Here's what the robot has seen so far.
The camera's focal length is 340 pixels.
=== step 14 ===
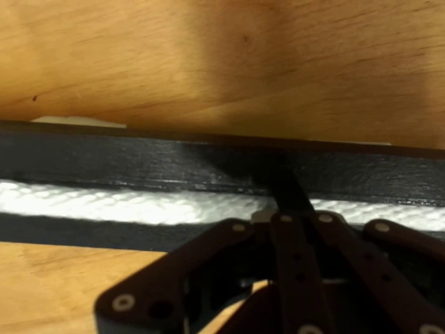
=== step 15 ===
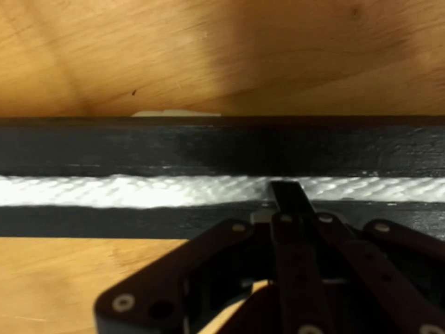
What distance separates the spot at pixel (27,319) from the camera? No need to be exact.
~0.31 m
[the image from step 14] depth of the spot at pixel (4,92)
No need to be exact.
~0.21 m
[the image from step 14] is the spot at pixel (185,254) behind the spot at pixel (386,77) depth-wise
no
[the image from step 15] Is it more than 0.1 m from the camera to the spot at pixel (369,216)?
yes
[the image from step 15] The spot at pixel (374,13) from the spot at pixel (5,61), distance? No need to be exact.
~0.21 m
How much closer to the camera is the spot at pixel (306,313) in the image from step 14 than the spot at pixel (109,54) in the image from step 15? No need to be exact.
0.13 m
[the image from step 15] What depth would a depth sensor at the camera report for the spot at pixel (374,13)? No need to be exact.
~0.18 m
